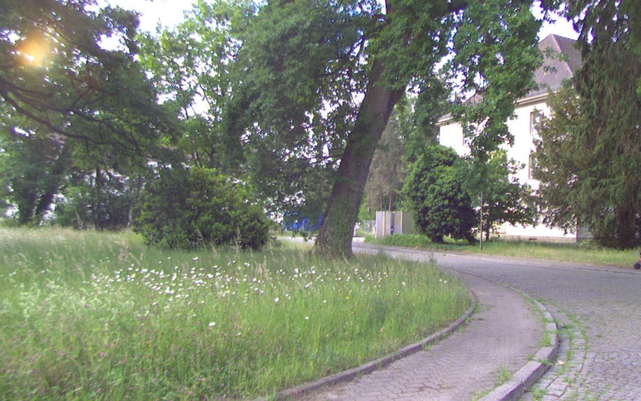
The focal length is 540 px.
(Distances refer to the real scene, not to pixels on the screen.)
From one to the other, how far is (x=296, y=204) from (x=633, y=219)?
882 inches

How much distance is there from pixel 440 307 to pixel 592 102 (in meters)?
25.0

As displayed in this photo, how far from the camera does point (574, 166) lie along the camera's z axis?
96.6 feet

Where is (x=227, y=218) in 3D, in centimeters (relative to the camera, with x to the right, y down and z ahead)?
(-396, 76, 2295)

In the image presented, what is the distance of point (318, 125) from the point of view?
18.9 m

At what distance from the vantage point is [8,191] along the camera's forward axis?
41255mm

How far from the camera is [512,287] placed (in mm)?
13554

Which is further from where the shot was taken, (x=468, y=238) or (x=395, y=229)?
(x=395, y=229)

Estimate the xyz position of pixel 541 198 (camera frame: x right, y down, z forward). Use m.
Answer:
(13.48, -0.13, 32.72)

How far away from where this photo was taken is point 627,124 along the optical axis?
87.7ft

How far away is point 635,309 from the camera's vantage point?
34.1 ft

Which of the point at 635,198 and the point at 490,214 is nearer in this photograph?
the point at 635,198

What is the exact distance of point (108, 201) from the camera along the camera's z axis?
3909 cm

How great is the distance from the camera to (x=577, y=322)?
355 inches

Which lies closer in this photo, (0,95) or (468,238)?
(0,95)

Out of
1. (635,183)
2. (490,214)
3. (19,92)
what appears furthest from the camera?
(490,214)

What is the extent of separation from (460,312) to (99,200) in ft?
127

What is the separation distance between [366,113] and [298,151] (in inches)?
198

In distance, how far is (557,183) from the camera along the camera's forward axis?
32683 mm

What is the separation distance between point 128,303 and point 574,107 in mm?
31499

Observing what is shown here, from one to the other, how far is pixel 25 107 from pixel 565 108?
2893 cm

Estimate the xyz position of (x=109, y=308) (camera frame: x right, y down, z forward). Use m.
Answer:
(-1.97, 0.97, 4.96)

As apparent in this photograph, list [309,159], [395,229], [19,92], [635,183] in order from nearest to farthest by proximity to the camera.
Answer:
1. [309,159]
2. [19,92]
3. [635,183]
4. [395,229]
